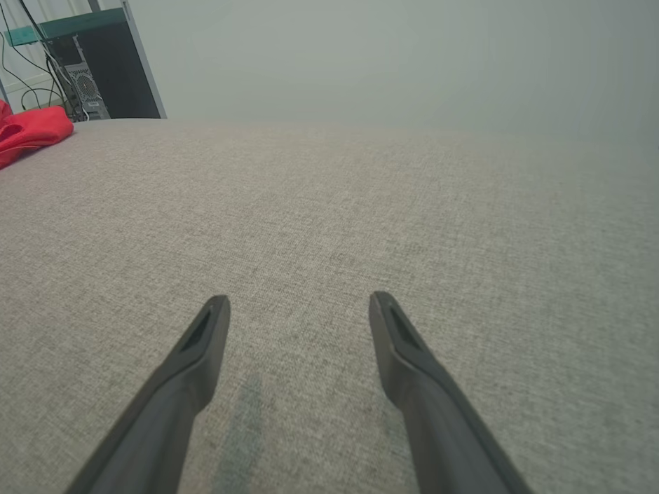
pixel (359, 207) observed depth (cm): 19.7
camera range to pixel (332, 443) (cm): 9.8
pixel (299, 138) depth from viewpoint (cm): 30.9
camera-nearest of pixel (310, 181) and pixel (607, 387): pixel (607, 387)
pixel (622, 475) camera range (cm): 8.8
